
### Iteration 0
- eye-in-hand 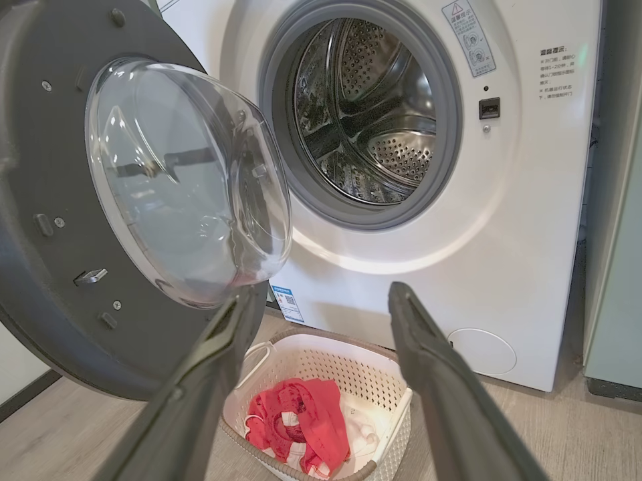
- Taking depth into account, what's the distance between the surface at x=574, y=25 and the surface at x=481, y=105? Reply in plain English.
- I'd say 107 mm.
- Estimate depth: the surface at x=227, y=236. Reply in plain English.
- About 349 mm.
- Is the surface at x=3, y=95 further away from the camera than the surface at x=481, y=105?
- nope

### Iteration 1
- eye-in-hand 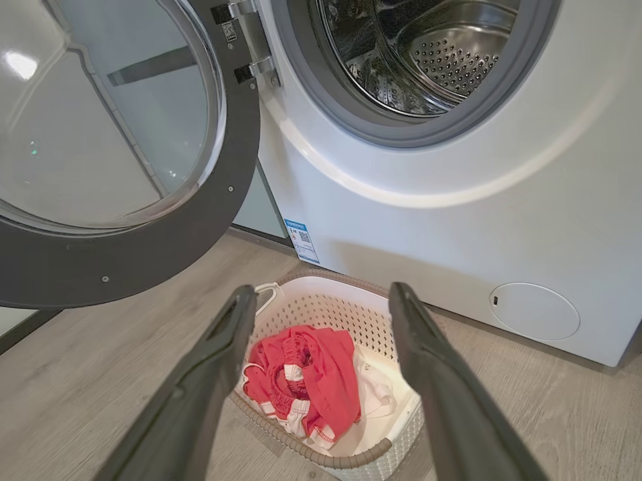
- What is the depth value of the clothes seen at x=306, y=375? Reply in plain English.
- The camera is 431 mm from the clothes seen at x=306, y=375.
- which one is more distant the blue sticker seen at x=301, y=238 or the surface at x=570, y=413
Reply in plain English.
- My answer is the blue sticker seen at x=301, y=238.
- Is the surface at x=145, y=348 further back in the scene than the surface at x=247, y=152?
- yep

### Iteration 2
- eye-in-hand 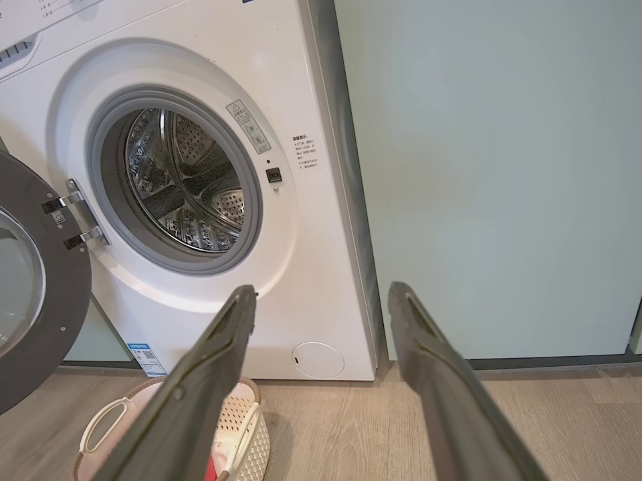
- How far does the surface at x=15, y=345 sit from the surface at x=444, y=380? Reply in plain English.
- Estimated: 689 mm.
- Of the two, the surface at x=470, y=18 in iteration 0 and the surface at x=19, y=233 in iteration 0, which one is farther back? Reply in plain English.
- I'd go with the surface at x=470, y=18 in iteration 0.
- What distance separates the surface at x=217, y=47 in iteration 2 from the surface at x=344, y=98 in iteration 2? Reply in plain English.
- Best guess: 180 mm.
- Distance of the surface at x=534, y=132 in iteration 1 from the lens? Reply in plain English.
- The camera is 322 mm from the surface at x=534, y=132 in iteration 1.
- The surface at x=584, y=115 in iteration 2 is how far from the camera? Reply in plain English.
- Approximately 400 mm.
